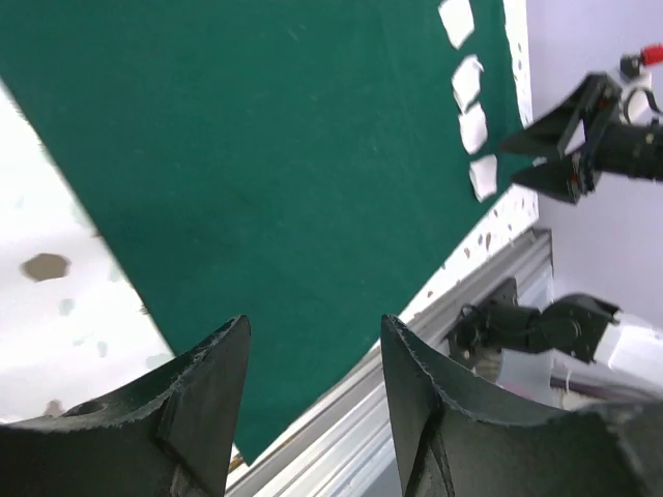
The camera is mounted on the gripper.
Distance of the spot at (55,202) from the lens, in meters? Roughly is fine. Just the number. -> 0.20
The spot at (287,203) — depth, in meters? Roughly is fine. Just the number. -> 0.31
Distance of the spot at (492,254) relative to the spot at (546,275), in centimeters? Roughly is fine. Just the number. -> 24
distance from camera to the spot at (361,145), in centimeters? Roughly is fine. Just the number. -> 36
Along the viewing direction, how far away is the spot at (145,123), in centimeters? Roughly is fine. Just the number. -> 23
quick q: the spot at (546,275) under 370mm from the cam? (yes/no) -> no
